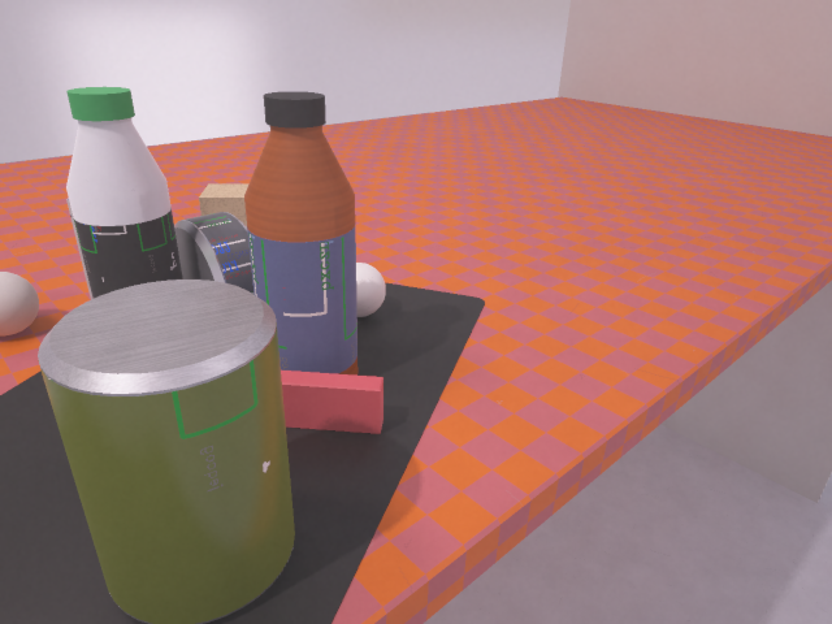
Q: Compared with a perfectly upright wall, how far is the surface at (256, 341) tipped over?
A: 46°.
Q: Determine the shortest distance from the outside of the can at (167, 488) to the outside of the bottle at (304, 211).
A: 72 millimeters.
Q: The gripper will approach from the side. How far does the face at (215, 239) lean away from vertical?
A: 59°.
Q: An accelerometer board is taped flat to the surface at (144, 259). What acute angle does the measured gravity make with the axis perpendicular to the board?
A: 90°.
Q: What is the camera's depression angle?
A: 27°.
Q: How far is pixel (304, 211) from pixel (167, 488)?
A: 152 millimeters.
